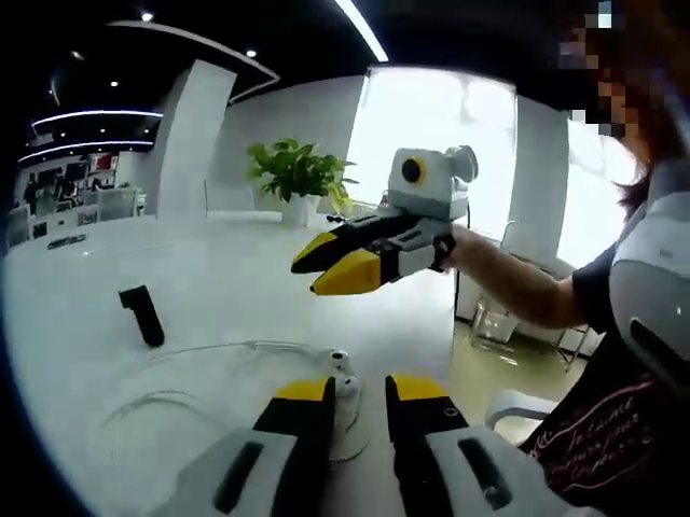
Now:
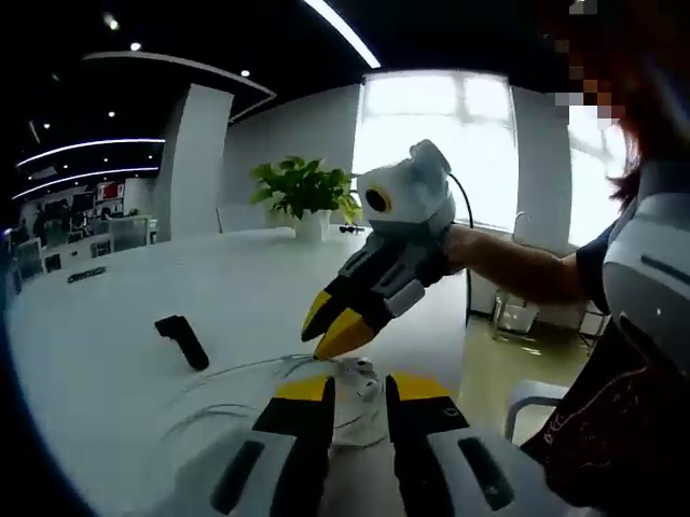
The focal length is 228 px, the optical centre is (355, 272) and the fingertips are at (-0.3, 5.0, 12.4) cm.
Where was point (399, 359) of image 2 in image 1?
[379, 353]
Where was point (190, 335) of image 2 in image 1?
[149, 307]
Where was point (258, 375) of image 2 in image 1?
[217, 360]
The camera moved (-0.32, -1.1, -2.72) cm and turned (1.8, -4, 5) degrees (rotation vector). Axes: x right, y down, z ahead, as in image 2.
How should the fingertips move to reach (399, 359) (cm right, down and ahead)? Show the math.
In image 1: (379, 353)
Lens distortion: small
Without the rotation = (379, 353) rotated by (-1.8, 4, -5) degrees = (403, 359)
Disparity in x = 403 − 399 = 4 px, too small to triangulate
Depth ≈ 20.5 cm
Right of the camera ≈ 4.2 cm
Down from the camera ≈ 8.3 cm
Offset = (right, down, depth) − fingertips = (4.2, 8.3, 20.5) − (-0.3, 5.0, 12.4) = (4.5, 3.3, 8.1) cm
If I closed now, would that point be between the fingertips? no
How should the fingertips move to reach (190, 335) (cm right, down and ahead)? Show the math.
In image 1: (149, 307)
Lens distortion: too large to triangulate
Depth ≈ 16.6 cm
Right of the camera ≈ -15.5 cm
Down from the camera ≈ 5.9 cm
Offset = (right, down, depth) − fingertips = (-15.5, 5.9, 16.6) − (-0.3, 5.0, 12.4) = (-15.2, 0.9, 4.2) cm
If I closed now, would that point be between the fingertips? no
